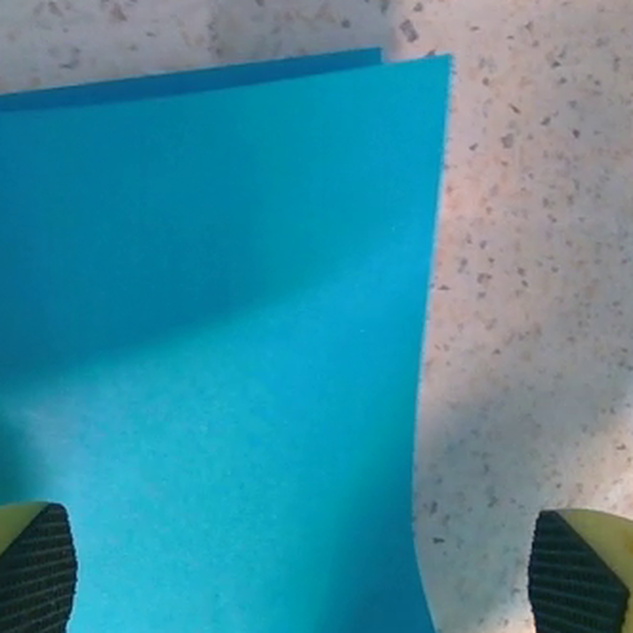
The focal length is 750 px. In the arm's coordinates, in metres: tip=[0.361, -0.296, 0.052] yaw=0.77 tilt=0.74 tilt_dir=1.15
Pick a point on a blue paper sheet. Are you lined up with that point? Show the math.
Blue paper sheet: at (153, 283)
Where the gripper would land, going straight down: (150, 435)
Gap right in the picture ~ 0.002 m
Gap up in the picture ~ 0.026 m
Picture right, in the arm's axes = (cos(yaw), sin(yaw)) = (cos(0.77), sin(0.77)) = (0.718, 0.696)
Picture up, in the arm's axes = (-sin(yaw), cos(yaw)) = (-0.696, 0.718)
Move = gap right * picture right + gap up * picture up = 0.002 * (0.718, 0.696) + 0.026 * (-0.696, 0.718) = (-0.017, 0.020) m
New position = tip + move = (0.361, -0.296) + (-0.017, 0.020) = (0.344, -0.276) m
Distance to move = sqrt((-0.017)**2 + 0.020**2) = 0.026 m
Lined up (within 0.02 m)? 0.026 >= 0.02, so no
